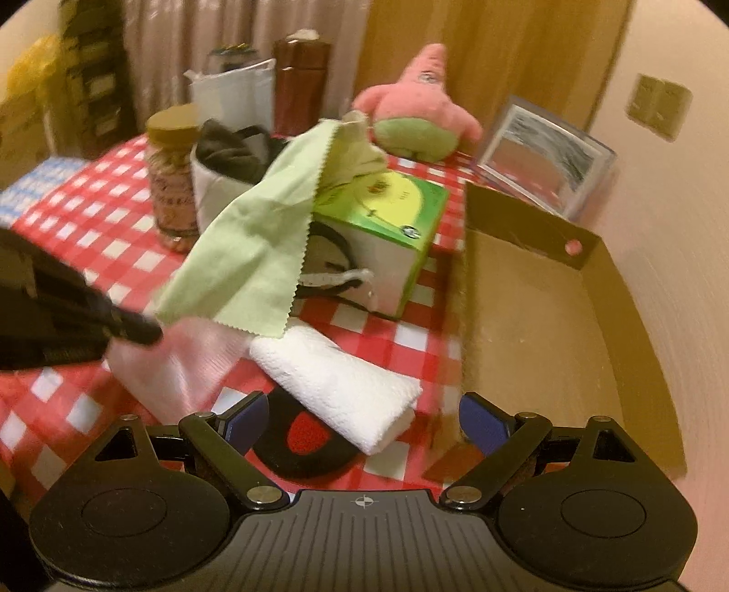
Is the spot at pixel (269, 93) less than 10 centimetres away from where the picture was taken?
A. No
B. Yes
A
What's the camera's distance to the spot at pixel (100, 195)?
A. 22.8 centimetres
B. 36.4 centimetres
B
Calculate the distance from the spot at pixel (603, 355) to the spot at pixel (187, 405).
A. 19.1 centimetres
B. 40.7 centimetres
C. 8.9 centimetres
B
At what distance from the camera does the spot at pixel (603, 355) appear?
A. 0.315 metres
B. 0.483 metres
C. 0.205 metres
A
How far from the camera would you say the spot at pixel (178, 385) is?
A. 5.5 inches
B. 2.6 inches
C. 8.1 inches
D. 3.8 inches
C
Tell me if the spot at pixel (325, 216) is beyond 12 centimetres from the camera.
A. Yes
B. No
A
